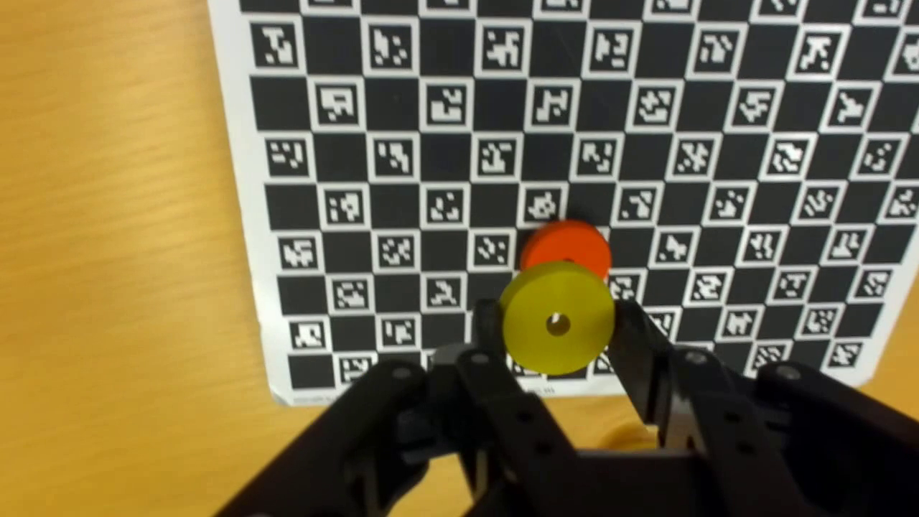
| the gripped block at x=558, y=355 breadth | 3.6 centimetres |
